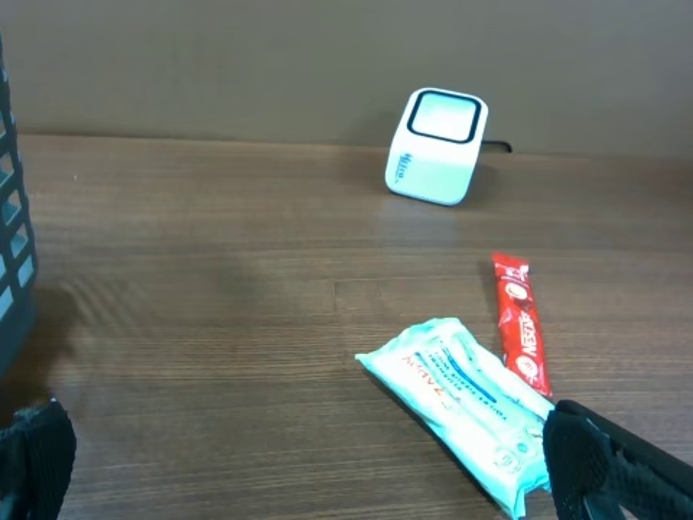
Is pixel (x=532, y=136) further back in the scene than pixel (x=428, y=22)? Yes.
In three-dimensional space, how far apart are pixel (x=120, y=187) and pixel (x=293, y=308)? Somewhere around 0.251 m.
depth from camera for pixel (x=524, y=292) Its depth is about 0.391 m.
